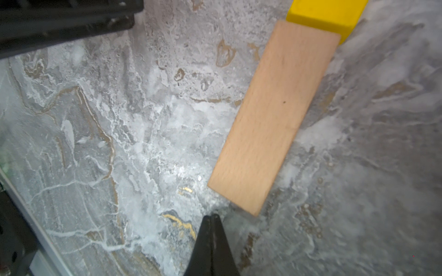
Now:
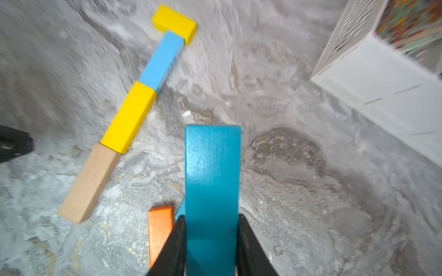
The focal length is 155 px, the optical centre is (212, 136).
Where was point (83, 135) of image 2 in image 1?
[233, 18]
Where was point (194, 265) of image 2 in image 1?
moved
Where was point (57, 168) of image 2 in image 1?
[194, 90]
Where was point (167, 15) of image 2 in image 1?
out of view
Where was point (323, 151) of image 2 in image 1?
out of view
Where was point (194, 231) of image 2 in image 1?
moved
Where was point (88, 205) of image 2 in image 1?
[282, 161]
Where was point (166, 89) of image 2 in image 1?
out of view
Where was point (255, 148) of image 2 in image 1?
out of view
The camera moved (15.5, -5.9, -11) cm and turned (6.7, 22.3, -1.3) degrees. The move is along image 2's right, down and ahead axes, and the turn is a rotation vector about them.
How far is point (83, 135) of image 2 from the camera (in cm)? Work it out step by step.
Same point in image 1: (233, 18)
Lens distortion: small, but non-square pixels can throw off triangulation
Estimated depth: about 21.6 cm
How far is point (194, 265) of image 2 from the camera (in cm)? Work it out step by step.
Same point in image 1: it moved, so can't triangulate
Estimated depth: about 8.4 cm
